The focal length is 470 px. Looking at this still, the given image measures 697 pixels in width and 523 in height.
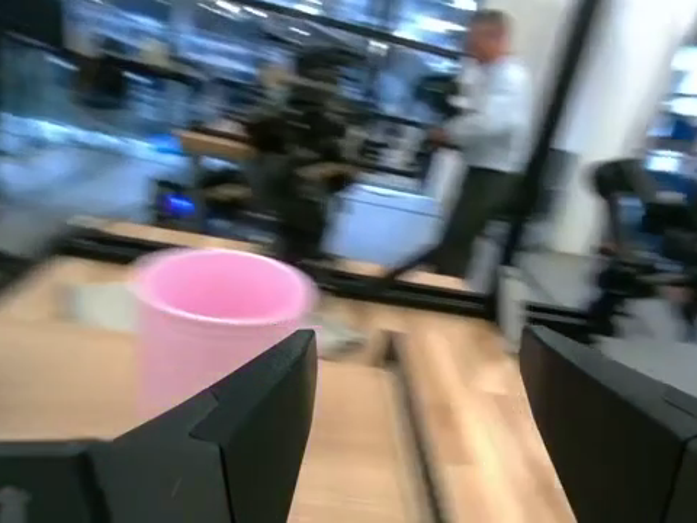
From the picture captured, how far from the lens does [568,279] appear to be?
400.7 cm

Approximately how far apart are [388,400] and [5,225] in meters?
3.139

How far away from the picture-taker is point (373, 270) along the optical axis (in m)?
0.956

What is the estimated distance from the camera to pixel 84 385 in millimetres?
286

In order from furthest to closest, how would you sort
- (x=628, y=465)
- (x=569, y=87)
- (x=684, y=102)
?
(x=684, y=102)
(x=569, y=87)
(x=628, y=465)

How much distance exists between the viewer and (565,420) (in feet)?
0.272

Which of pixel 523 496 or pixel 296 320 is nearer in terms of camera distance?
pixel 296 320

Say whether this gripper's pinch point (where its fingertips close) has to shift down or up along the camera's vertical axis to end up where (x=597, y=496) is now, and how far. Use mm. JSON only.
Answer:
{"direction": "down", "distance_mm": 18}

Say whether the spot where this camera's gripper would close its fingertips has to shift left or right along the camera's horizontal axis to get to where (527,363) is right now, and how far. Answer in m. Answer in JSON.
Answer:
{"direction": "right", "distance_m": 0.023}

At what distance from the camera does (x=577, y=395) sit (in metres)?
0.079

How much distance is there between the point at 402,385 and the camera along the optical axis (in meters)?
0.350

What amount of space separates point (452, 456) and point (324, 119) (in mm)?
422

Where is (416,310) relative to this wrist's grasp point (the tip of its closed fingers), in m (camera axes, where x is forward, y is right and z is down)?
(0.738, 0.107, 0.068)

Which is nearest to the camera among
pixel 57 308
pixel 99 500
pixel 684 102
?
pixel 99 500

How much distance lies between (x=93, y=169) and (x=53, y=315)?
3.978m

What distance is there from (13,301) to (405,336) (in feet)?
1.754

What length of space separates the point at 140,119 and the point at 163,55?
590 mm

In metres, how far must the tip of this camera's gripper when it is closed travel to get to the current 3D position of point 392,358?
0.266

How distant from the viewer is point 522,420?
0.594 m

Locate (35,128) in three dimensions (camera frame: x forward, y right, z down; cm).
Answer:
(429.8, -276.7, -117.8)

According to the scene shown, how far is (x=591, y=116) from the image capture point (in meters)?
3.965

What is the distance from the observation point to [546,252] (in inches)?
175.61

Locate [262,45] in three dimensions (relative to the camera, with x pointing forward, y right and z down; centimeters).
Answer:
(396.0, -71.2, -179.4)

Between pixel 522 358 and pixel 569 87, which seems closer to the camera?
pixel 522 358

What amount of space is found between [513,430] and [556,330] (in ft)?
1.235

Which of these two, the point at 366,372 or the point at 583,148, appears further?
the point at 583,148

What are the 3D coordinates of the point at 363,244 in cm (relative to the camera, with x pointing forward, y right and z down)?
(334.7, 11.3, -11.8)
